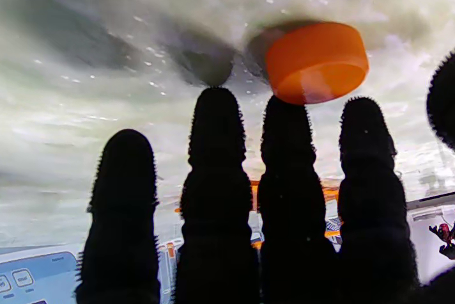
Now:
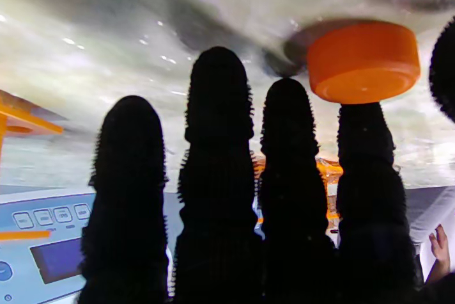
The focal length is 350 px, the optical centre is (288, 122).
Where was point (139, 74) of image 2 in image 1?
[45, 98]
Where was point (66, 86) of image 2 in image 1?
out of view
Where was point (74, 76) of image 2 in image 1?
out of view
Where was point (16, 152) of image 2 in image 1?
out of view
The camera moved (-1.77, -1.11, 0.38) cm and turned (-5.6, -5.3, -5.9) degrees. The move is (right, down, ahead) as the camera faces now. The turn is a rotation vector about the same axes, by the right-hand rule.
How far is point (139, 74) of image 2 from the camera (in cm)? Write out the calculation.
In image 1: (45, 98)
Lens distortion: small
With the camera's turn undone = (45, 98) rotated by (5.6, 5.3, 5.9) degrees = (92, 43)
Disparity in x = 92 − 139 = -47 px
Pixels from centre = 92 − 288 = -196 px
Depth = (focal length × move right − pixels from centre × move ahead) / disparity = (350 × (-1.77) − (-196) × 0.38) / (-47) = (-619.5 − (-74.48)) / (-47) = -545.02 / (-47) = 11.6 cm
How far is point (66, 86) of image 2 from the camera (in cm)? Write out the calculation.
In image 1: out of view, so can't triangulate
Depth ≈ 12.9 cm
